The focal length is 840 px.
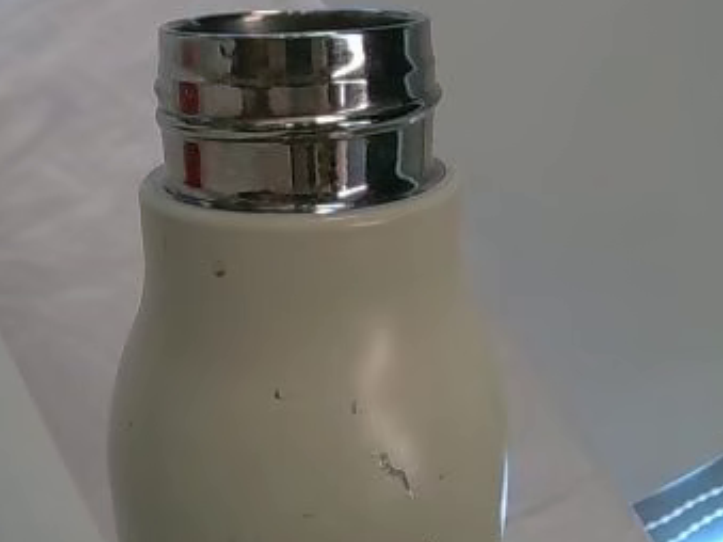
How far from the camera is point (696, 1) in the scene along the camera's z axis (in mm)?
736

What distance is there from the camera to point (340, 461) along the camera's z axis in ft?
0.397

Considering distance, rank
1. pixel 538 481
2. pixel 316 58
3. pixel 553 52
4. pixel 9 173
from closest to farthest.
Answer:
1. pixel 316 58
2. pixel 538 481
3. pixel 9 173
4. pixel 553 52

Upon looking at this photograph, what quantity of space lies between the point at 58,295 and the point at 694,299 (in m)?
0.534

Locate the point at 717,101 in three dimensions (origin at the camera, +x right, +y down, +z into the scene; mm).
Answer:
(297, -142, 744)

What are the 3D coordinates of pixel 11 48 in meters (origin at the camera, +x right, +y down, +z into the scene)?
(-0.269, -0.172, 0.628)

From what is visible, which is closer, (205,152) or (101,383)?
(205,152)

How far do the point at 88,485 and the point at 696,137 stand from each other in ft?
1.859

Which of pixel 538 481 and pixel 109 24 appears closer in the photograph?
pixel 538 481

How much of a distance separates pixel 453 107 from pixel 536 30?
0.094m

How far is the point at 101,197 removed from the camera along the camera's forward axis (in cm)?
61.1

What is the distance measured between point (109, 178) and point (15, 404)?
0.627 feet

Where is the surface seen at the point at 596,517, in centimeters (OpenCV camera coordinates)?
(15.3, 16.3, 56.2)

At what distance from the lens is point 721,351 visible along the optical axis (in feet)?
2.517

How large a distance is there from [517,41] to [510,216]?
0.144 metres

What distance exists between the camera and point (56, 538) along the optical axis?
45.7cm

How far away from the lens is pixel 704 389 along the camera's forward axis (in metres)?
0.768

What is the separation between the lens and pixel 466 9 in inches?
27.86

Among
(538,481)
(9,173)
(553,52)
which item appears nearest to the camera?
(538,481)

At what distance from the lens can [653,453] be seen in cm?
77.3

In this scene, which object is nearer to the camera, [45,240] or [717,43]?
[45,240]

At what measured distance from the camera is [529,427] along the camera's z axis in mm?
572

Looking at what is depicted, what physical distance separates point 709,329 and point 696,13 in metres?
0.268
